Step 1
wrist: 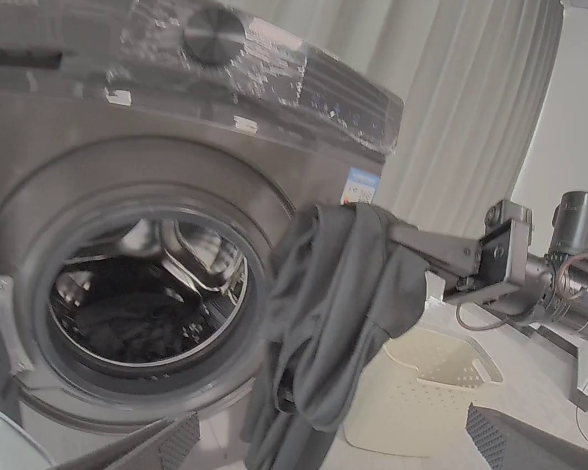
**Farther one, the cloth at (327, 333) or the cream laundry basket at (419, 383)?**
cream laundry basket

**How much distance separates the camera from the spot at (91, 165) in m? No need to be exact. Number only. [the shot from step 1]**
0.25

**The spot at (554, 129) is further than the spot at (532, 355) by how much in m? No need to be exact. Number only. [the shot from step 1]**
0.23

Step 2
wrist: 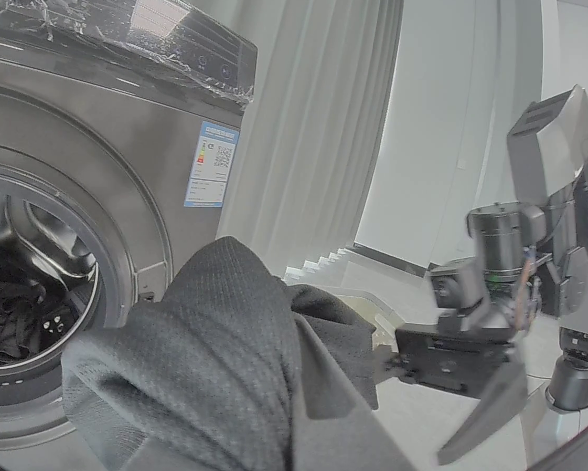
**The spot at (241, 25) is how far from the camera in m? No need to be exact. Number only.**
0.75

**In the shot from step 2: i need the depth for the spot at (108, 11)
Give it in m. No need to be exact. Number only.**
0.15

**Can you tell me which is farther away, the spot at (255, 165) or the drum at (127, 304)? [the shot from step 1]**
drum at (127, 304)

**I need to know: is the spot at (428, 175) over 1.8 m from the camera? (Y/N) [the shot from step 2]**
Y

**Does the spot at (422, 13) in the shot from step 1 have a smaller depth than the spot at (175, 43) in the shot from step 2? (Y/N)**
N

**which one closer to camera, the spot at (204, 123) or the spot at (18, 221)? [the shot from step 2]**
spot at (204, 123)

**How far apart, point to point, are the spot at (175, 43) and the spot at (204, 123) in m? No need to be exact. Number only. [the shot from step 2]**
0.10

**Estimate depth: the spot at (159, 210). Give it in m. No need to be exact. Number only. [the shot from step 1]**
0.30

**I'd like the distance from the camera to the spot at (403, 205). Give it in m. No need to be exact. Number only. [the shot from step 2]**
2.44

